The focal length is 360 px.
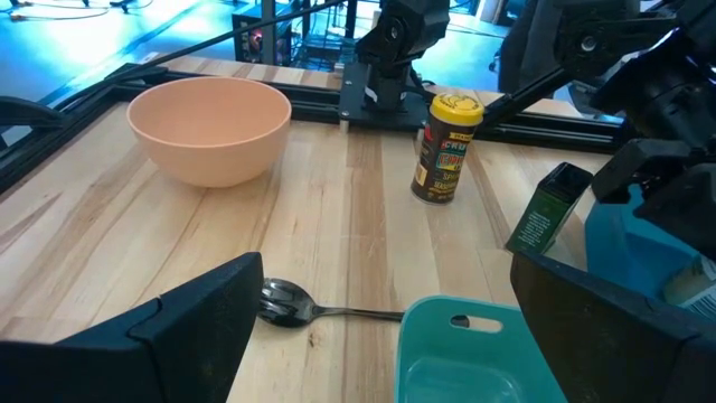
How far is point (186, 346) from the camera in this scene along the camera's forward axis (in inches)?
2.64

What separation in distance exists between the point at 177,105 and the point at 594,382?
418 mm

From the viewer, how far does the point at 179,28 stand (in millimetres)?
3368

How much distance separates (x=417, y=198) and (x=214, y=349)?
0.34 meters

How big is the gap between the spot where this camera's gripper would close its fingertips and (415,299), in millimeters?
199

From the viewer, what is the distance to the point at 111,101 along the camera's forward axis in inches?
18.77

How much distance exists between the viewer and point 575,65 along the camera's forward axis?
0.32 m

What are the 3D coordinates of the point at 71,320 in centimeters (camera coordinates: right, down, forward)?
(-20.1, 8.0, 25.0)

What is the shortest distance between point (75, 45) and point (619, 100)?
12.331ft

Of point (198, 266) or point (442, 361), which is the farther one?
point (198, 266)

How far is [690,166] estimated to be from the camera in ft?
0.77

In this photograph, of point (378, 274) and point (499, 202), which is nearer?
point (378, 274)

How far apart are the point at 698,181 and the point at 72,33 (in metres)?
4.13

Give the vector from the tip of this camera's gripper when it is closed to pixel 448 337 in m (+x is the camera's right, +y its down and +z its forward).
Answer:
(0.049, 0.069, 0.132)

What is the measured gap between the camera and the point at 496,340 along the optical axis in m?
0.24

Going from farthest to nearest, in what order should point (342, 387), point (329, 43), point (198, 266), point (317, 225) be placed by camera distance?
point (329, 43)
point (317, 225)
point (198, 266)
point (342, 387)

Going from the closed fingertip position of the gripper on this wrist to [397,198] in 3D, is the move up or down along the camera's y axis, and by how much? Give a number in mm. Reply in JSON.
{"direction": "up", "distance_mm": 26}

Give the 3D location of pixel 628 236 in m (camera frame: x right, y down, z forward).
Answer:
(0.281, 0.033, 0.376)

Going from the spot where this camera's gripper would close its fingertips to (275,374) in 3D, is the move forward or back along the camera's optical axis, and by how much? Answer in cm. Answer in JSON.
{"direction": "forward", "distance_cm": 12.8}

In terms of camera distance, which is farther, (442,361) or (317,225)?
(317,225)

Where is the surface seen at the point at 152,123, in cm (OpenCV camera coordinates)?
(-20.7, -8.1, 36.0)

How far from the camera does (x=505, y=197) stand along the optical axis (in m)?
0.42

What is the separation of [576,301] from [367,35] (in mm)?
425

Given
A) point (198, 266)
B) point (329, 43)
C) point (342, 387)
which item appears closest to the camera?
point (342, 387)

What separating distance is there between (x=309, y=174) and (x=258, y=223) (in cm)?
9.4

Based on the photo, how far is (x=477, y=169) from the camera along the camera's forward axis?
0.46m

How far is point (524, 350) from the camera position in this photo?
0.23 m
